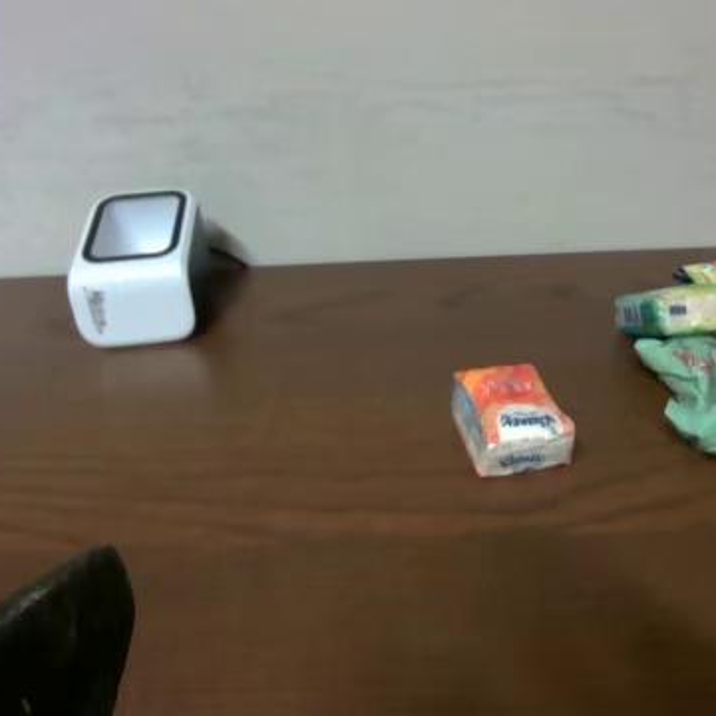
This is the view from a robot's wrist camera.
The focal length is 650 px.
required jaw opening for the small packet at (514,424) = 0.06 m
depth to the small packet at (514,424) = 0.35 m
